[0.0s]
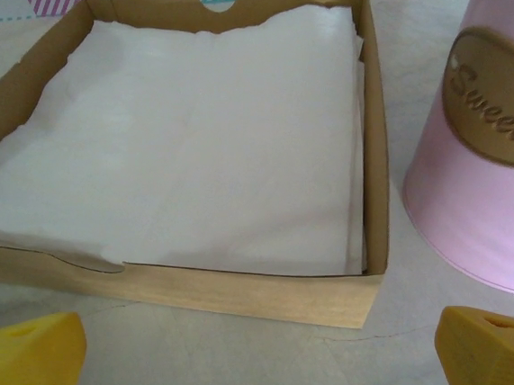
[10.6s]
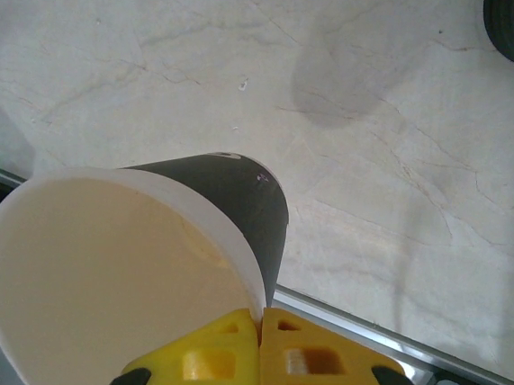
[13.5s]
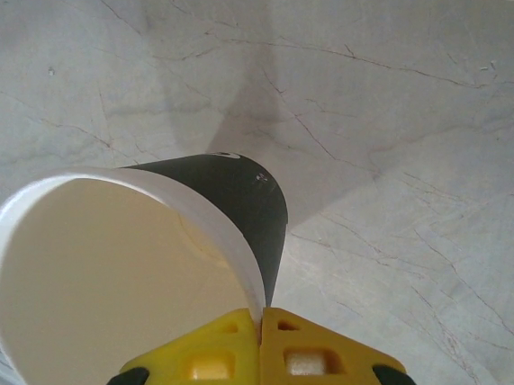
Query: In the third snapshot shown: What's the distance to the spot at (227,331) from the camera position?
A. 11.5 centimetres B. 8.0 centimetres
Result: B
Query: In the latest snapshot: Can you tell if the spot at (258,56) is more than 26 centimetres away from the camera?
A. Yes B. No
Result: B
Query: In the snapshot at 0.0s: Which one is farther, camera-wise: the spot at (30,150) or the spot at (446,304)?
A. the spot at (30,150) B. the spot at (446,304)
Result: A
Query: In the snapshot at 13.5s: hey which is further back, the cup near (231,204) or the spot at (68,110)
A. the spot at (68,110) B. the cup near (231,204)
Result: A
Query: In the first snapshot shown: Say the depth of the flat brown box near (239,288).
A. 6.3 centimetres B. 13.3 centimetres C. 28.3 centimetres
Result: B
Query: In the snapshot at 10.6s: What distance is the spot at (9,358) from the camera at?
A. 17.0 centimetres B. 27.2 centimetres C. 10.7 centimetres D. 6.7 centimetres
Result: C
